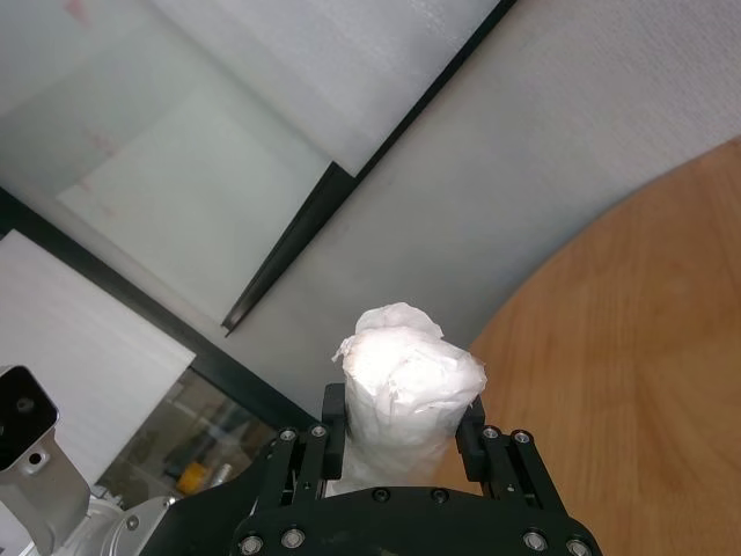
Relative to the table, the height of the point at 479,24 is 9.9 inches.
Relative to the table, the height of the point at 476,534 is 7.3 inches.
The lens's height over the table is 10.0 inches.
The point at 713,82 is 2.3 inches above the table.
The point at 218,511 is 7.8 inches above the table.
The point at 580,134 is 3.6 inches above the table.
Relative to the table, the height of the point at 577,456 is 0.0 inches.
